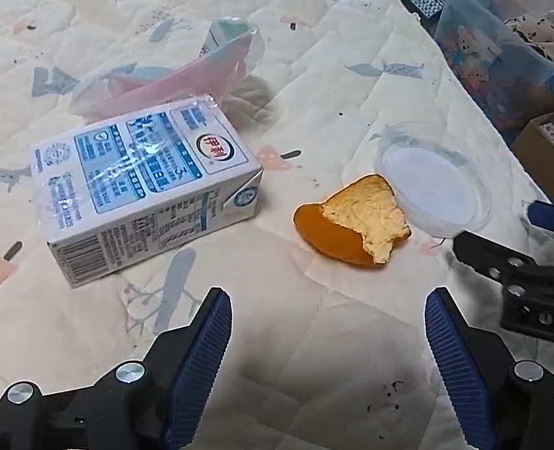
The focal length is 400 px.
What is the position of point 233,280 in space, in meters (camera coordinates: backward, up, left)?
(-0.196, -0.028, 0.022)

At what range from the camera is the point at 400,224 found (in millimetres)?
217

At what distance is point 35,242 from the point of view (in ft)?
0.603

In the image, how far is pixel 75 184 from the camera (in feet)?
0.526

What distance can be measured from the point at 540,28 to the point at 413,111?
81.7 centimetres

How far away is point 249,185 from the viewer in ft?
0.631

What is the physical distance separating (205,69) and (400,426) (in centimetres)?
20.2

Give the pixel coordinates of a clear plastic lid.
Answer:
[433, 182]

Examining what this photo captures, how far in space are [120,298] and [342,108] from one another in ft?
0.694

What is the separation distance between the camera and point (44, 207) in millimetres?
150

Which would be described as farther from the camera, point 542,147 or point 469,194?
point 542,147

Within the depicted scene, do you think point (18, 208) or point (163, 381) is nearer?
point (163, 381)

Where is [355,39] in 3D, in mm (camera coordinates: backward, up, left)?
(-368, 189, -76)

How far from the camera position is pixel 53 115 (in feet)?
0.774

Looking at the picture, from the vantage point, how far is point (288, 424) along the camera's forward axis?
15.9cm

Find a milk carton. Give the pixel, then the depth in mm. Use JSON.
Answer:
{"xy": [146, 192], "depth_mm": 166}

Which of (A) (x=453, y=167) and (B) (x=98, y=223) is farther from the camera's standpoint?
(A) (x=453, y=167)

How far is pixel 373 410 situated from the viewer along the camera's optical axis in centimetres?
16.8

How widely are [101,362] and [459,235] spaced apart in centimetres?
19.5

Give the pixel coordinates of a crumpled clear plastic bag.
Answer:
(172, 78)
